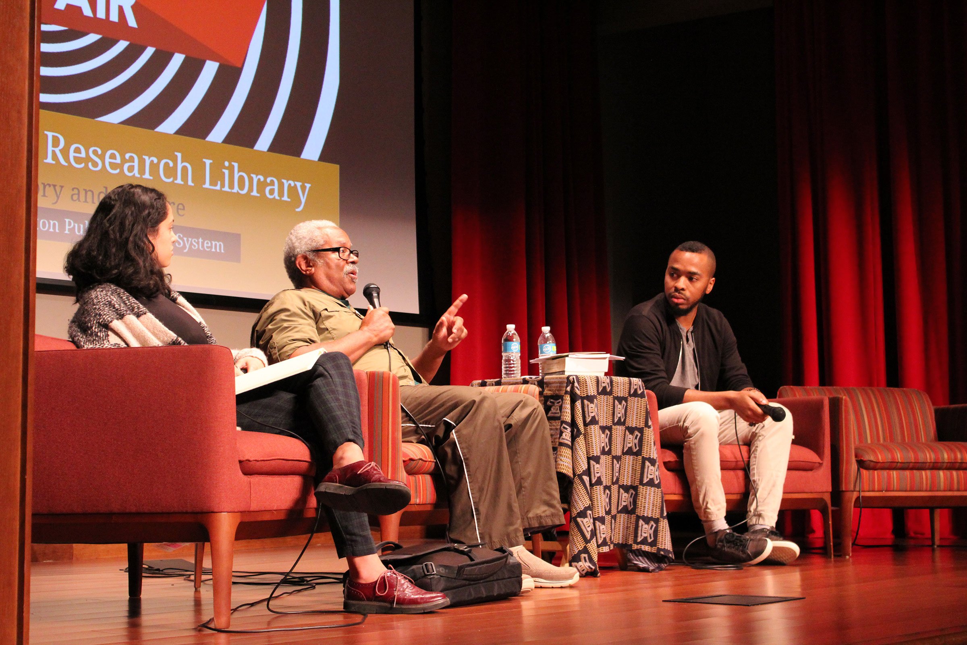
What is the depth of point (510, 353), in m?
3.793
